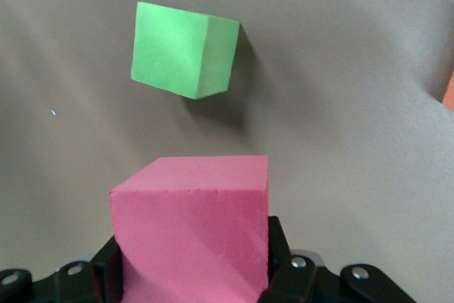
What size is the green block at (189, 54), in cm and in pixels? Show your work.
True size ≈ 7.9 cm
Edges: (135, 43), (232, 63)
Size in the image = √((232 - 135)² + (63 - 43)²) = 99 px
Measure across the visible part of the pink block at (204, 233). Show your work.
True size ≈ 5.8 cm
Edges: (114, 233), (267, 233)
Size in the image = 267 - 114 = 153 px
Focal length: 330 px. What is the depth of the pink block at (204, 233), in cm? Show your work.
Depth = focal length · true size / size in the image = 330 · 5.8 / 153 = 12.5 cm
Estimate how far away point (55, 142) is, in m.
0.388
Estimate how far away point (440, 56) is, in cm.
22.0
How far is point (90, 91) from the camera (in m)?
0.352
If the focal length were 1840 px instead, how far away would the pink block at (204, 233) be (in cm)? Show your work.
Depth = focal length · true size / size in the image = 1840 · 5.8 / 153 = 69.8 cm
